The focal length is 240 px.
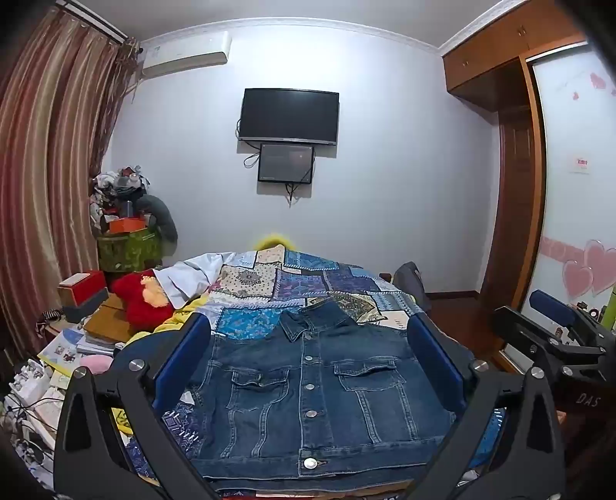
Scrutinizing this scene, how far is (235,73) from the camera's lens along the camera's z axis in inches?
60.66

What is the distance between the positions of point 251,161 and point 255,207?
376 millimetres

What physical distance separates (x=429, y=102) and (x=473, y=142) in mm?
626

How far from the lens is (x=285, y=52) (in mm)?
1520

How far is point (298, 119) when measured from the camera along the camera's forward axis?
1.630 meters

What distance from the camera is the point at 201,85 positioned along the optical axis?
60.70 inches

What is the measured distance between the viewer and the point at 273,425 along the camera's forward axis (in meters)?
0.294

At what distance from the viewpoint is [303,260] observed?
1139 mm

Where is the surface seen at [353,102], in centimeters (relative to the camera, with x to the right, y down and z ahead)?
(36.5, -120.4, 167.2)

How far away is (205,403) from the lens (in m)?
0.372

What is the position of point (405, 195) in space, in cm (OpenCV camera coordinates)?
(82.5, -44.7, 188.7)

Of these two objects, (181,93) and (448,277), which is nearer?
(181,93)

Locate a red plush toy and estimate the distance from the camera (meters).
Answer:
(141, 303), 0.626 meters

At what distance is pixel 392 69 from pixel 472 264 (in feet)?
6.975

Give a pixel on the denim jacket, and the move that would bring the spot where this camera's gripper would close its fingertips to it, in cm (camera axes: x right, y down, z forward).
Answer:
(312,392), offset (0.6, 23.5, 25.2)

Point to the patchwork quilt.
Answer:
(300, 284)

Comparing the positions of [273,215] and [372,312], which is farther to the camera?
[273,215]

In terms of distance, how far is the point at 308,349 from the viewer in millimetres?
560

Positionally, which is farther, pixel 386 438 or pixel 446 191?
pixel 446 191

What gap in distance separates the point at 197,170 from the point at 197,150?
172 millimetres
